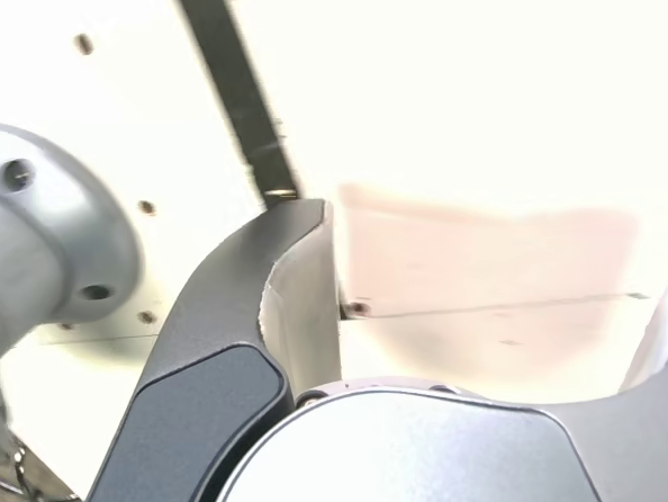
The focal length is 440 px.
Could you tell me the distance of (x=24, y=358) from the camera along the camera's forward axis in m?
0.278

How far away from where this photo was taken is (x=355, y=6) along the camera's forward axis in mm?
132

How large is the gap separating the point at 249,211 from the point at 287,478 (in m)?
0.139

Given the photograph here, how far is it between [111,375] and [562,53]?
284 mm

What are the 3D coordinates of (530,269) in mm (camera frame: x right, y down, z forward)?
(77, 7, 172)

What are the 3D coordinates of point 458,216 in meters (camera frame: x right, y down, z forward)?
(0.047, -0.013, 0.166)

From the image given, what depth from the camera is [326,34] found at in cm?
13.8

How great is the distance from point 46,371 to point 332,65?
0.271 metres

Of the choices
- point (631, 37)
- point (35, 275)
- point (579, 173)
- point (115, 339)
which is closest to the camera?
point (631, 37)

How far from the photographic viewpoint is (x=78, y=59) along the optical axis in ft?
0.520

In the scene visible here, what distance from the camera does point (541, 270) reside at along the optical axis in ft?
0.563

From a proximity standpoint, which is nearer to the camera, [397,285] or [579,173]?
[579,173]

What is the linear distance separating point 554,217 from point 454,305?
55mm

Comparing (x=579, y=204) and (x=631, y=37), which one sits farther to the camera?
(x=579, y=204)

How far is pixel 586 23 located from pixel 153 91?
0.144 meters

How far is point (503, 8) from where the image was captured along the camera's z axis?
0.413ft

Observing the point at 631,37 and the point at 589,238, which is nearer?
the point at 631,37

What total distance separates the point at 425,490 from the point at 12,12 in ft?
0.649

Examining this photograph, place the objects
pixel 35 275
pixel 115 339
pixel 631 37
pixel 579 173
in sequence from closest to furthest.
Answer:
pixel 631 37 < pixel 579 173 < pixel 35 275 < pixel 115 339

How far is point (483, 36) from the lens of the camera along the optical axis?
13.1 cm

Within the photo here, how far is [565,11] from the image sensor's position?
0.405ft

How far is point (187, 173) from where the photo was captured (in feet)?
0.582

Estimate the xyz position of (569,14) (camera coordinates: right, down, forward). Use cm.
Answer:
(6.7, -6.7, 12.4)
